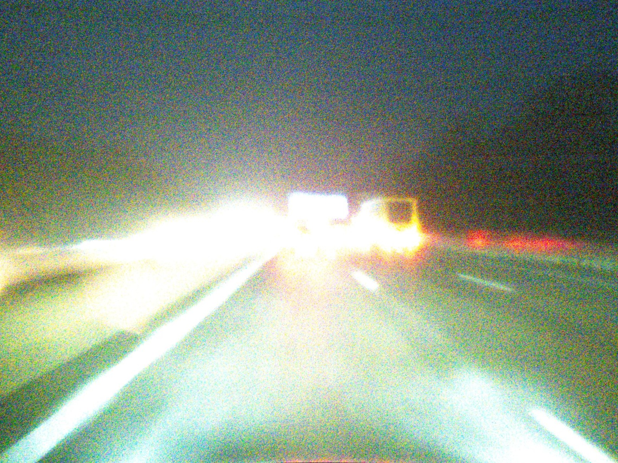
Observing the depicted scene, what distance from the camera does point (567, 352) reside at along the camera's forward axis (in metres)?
7.93

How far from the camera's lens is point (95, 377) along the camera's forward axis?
6.44m

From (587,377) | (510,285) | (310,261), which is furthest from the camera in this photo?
(310,261)

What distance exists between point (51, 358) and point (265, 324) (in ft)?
13.2

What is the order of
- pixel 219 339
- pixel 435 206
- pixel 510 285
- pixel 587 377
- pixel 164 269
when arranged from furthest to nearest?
pixel 435 206 → pixel 510 285 → pixel 164 269 → pixel 219 339 → pixel 587 377

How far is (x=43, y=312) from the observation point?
6965 mm

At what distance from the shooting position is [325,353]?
785 cm

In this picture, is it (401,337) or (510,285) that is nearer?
(401,337)

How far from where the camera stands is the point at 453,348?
8.04m

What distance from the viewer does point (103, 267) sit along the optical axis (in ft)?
31.2

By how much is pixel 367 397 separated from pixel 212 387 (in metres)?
1.52

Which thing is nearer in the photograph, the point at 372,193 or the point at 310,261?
the point at 310,261

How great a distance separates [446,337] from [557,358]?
1.71 meters

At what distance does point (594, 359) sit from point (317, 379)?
3524 mm

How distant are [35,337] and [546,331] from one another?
7160mm

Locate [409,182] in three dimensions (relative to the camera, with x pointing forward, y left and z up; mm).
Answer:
(47834, -7722, 3579)

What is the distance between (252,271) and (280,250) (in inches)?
230

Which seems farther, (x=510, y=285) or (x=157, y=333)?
(x=510, y=285)

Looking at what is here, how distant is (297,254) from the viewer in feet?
94.5

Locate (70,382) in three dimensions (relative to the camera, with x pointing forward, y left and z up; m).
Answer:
(6.31, 2.39, -1.45)

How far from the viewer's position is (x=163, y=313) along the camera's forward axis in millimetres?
11297

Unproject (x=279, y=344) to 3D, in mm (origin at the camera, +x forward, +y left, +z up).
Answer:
(8191, 380, -1415)

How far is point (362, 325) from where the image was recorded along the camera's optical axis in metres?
9.90
